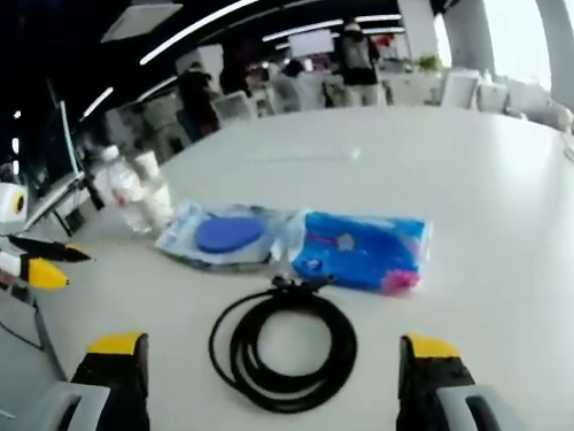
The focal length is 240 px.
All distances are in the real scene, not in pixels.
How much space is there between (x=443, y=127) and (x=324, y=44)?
297.3cm

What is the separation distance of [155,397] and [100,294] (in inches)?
8.75

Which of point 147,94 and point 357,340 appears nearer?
point 357,340

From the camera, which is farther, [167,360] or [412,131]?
[412,131]

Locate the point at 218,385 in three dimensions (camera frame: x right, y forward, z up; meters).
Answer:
(-0.054, 0.156, -0.137)

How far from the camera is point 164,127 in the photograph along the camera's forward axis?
13.702 ft

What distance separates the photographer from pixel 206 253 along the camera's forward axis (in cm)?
30.3

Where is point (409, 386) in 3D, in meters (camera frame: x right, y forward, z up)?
(0.045, 0.063, -0.060)

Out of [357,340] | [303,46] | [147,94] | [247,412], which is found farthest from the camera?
[147,94]

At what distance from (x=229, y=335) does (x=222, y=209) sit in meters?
0.22

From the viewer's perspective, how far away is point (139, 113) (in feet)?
13.38

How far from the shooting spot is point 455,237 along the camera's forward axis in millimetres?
235

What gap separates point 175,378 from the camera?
0.16m

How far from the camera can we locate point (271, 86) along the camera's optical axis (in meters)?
3.31

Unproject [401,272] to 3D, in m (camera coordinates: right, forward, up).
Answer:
(0.105, 0.201, -0.051)

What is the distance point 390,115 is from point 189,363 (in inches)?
33.61

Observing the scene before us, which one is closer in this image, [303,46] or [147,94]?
[303,46]

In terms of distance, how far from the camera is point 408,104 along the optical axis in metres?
2.53

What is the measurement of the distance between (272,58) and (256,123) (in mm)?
3013

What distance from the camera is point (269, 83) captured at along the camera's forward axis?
3275mm

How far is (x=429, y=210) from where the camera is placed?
28.4 cm

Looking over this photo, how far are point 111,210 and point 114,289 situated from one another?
0.43m

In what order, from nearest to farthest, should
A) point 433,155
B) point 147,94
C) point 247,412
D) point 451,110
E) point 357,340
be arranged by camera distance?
point 247,412, point 357,340, point 433,155, point 451,110, point 147,94
